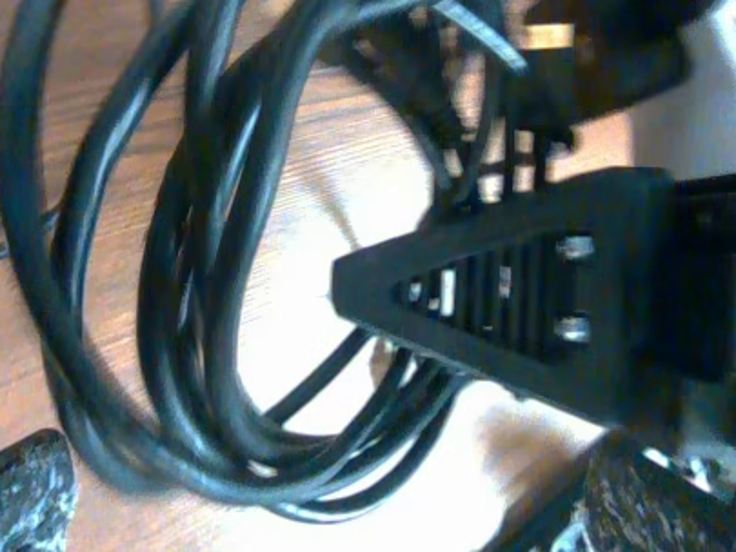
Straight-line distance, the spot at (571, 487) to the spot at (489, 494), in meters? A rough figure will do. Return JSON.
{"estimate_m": 0.09}
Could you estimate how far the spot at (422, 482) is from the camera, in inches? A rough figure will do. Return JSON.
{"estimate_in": 15}
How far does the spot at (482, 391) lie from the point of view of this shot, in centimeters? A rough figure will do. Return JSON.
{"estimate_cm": 40}
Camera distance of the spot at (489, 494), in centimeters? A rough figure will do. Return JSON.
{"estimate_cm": 42}
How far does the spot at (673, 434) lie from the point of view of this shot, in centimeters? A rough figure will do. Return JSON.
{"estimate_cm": 13}
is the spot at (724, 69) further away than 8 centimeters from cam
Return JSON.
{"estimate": true}
